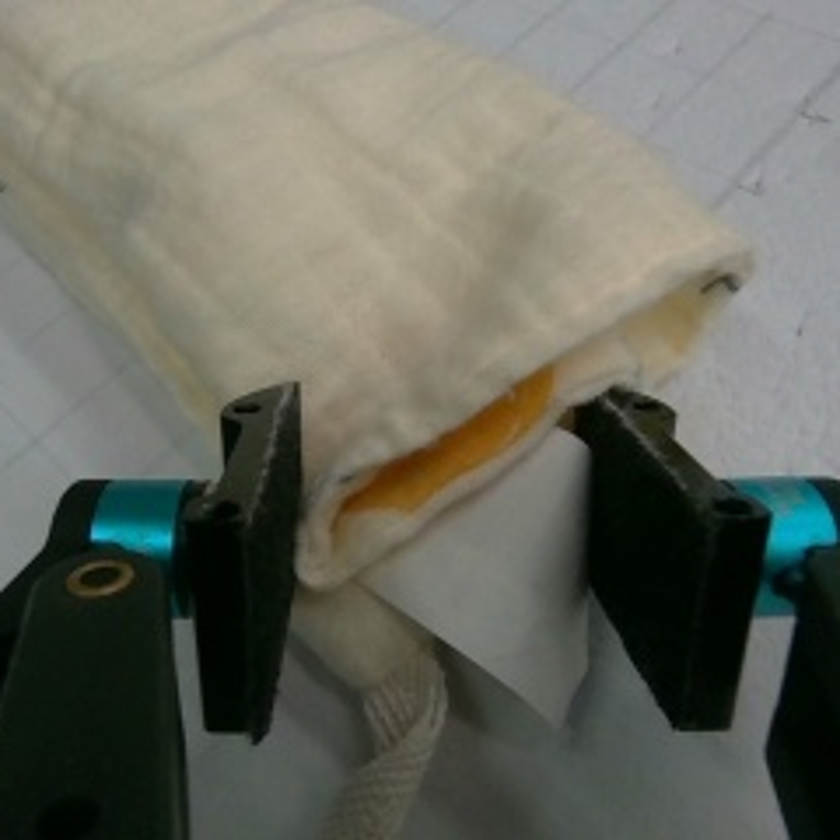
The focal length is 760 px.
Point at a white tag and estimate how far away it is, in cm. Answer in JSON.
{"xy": [512, 593], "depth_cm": 8.6}
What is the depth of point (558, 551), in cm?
8.8
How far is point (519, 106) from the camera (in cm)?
12.7
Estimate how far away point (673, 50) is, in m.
0.161
